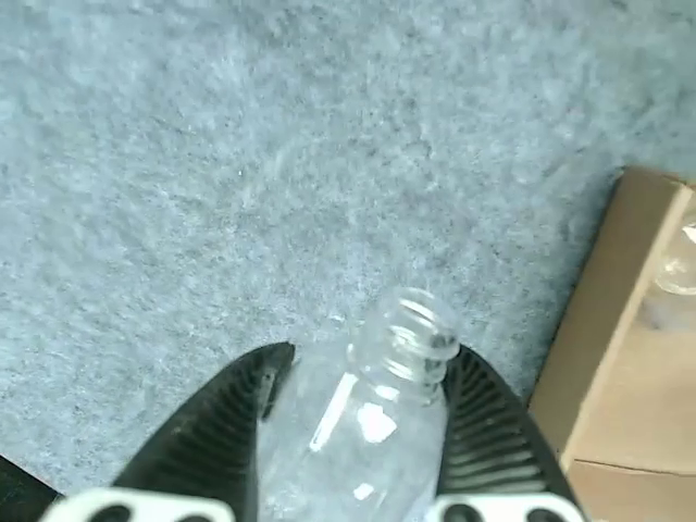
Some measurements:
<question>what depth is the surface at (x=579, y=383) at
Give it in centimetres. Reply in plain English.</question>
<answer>The camera's distance to the surface at (x=579, y=383) comes out to 19.9cm.</answer>
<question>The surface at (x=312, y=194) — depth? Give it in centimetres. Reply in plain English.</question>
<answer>In camera coordinates, the surface at (x=312, y=194) has a depth of 20.5cm.</answer>
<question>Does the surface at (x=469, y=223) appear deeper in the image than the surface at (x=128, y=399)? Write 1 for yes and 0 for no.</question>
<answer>0</answer>
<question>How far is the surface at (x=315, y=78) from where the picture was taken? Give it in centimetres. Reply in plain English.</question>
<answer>In camera coordinates, the surface at (x=315, y=78) has a depth of 18.8cm.</answer>
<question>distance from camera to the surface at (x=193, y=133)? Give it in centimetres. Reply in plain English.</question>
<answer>From where the picture was taken, the surface at (x=193, y=133) is about 19.5cm away.</answer>
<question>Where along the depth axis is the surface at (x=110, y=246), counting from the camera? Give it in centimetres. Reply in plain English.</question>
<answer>The distance between the lens and the surface at (x=110, y=246) is 21.2cm.</answer>
